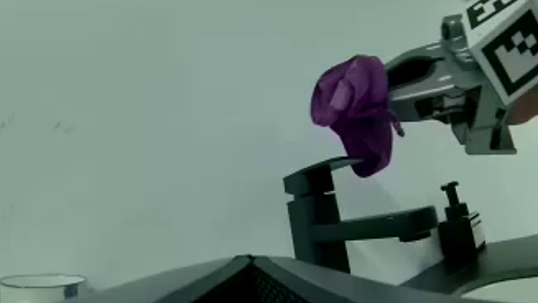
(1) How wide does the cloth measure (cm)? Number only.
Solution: 7
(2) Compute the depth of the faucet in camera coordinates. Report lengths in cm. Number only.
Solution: 21
